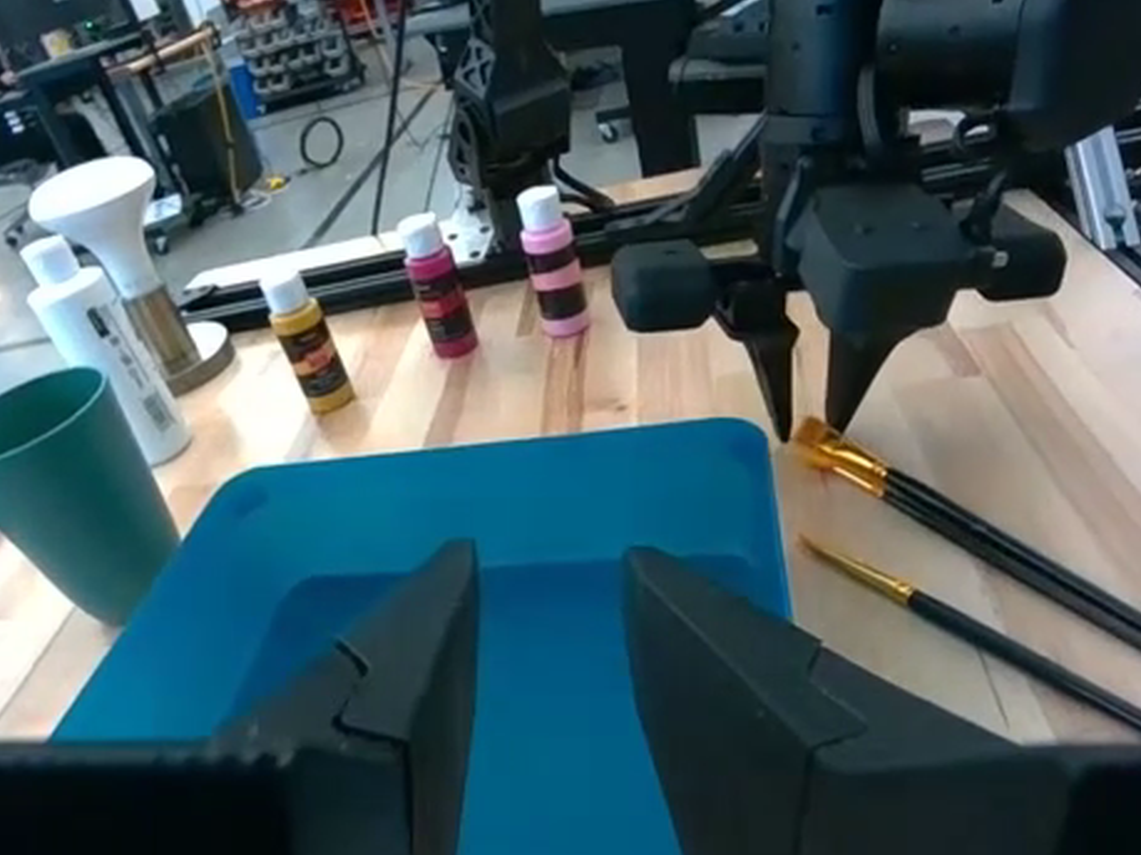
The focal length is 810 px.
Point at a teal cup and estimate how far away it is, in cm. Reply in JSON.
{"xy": [58, 480], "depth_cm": 36.7}
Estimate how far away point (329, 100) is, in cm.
536.5
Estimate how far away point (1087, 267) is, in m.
0.461
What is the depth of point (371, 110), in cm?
509.3
